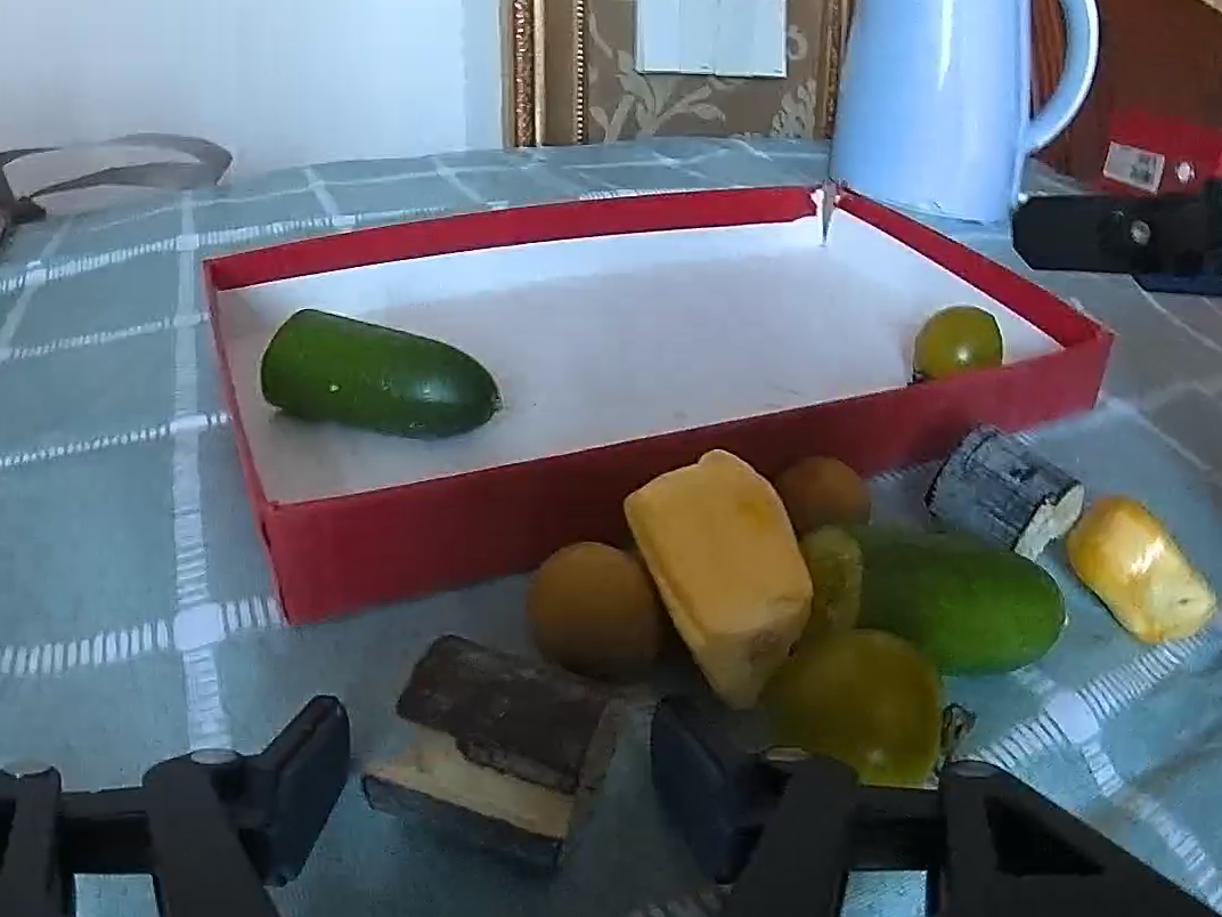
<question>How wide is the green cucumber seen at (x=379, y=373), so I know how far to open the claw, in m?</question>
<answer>0.031m</answer>
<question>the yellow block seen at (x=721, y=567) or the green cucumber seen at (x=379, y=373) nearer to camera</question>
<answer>The yellow block</answer>
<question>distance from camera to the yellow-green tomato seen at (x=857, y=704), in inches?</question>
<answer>5.5in</answer>
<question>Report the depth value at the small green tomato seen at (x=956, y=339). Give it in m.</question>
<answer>0.270m</answer>
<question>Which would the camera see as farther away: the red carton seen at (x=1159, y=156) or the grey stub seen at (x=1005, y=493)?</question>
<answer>The red carton</answer>
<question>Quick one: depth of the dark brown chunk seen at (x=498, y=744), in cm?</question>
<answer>12.9cm</answer>
